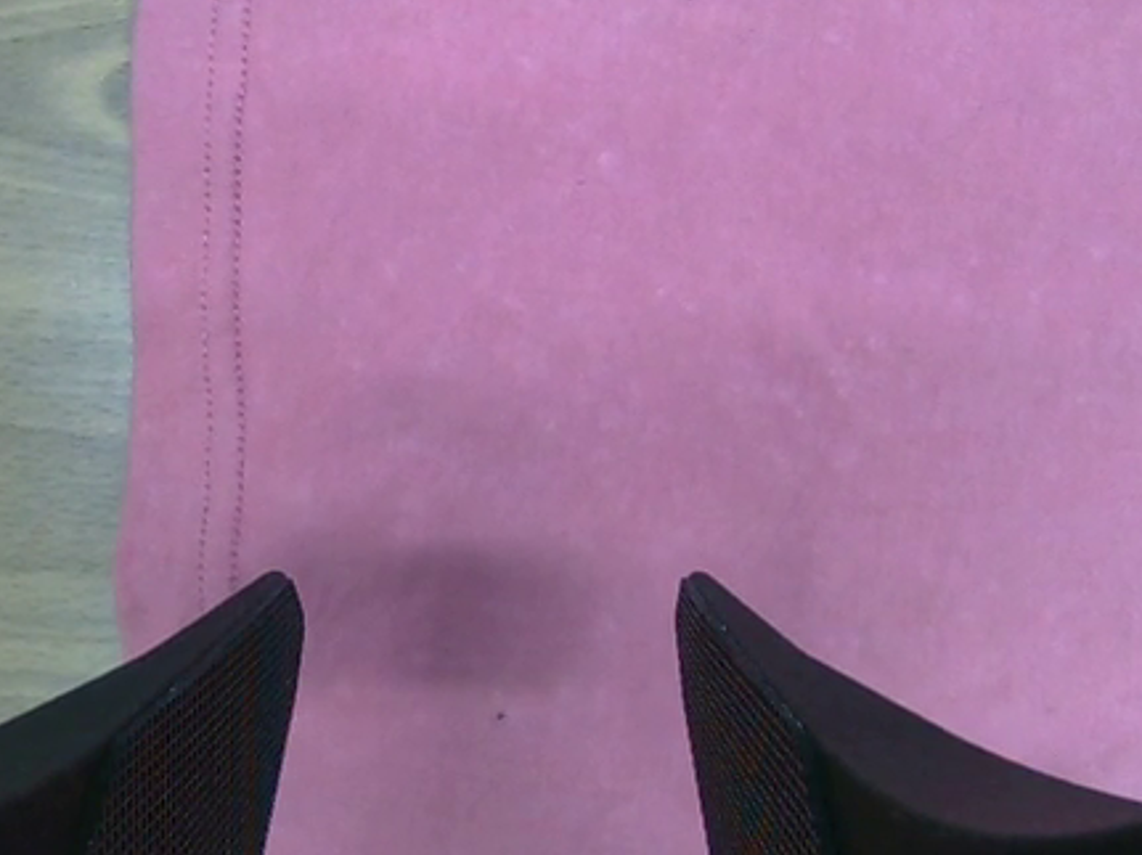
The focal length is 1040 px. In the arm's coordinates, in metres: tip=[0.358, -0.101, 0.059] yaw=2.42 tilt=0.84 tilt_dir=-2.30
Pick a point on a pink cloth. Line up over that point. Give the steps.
Pink cloth: at (846, 231)
Where the gripper would land: (495, 546)
Offset right in the picture ≈ 0.066 m
Offset up in the picture ≈ 0.058 m
Picture right, in the arm's axes = (cos(yaw), sin(yaw)) = (cos(2.42), sin(2.42)) = (-0.751, 0.661)
Picture up, in the arm's axes = (-sin(yaw), cos(yaw)) = (-0.661, -0.751)
Move = offset right × picture right + offset up × picture up = 0.066 × (-0.751, 0.661) + 0.058 × (-0.661, -0.751) = (-0.088, 0.000) m
Target = tip + move = (0.358, -0.101) + (-0.088, 0.000) = (0.270, -0.101) m
Length of the move = √((-0.088)² + 0.000²) = 0.088 m
Lined up before moving (within 0.02 m)? 0.088 ≥ 0.02, so no
